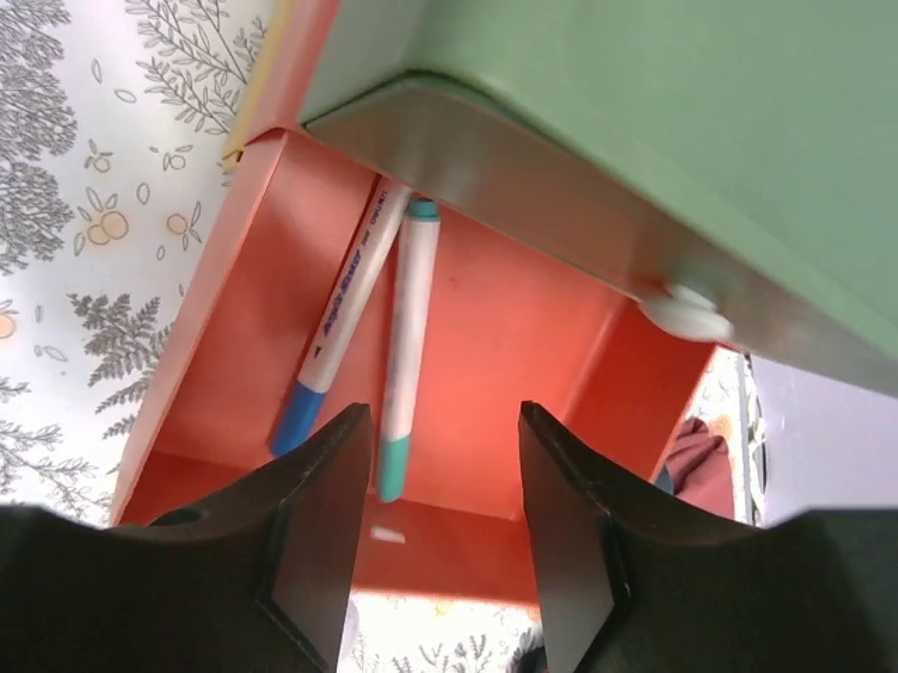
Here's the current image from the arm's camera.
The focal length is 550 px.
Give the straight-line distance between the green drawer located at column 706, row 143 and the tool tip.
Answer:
0.097 meters.
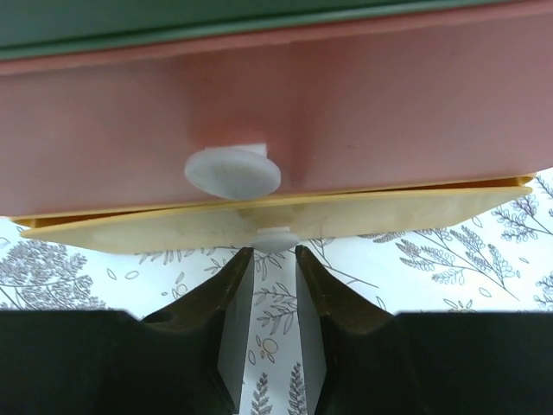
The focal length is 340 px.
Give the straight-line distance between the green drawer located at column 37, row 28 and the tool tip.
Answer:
0.113 meters.
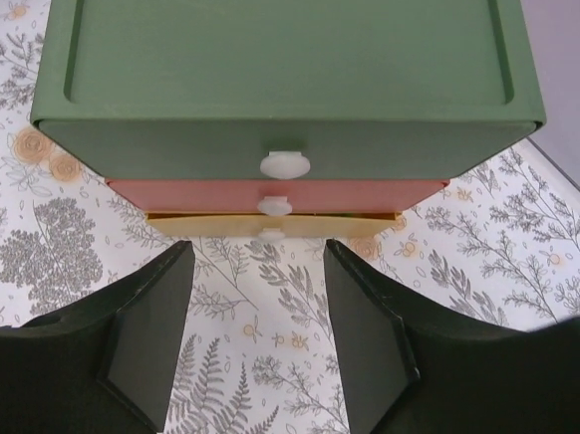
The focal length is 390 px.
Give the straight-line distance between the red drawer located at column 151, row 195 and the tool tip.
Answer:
0.111 meters.
